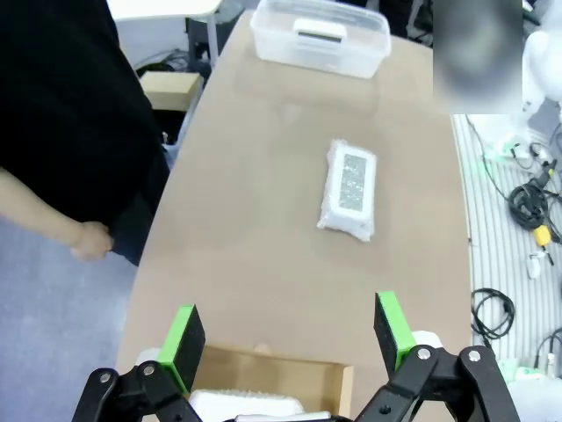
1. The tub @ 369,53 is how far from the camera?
Its depth is about 0.628 meters.
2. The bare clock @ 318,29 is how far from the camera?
Its depth is about 0.695 meters.
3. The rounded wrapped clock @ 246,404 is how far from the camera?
Its depth is about 0.353 meters.
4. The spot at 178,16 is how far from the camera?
Its depth is about 0.816 meters.
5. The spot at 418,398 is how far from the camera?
Its depth is about 0.082 meters.
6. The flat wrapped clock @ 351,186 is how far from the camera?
Its depth is about 0.526 meters.
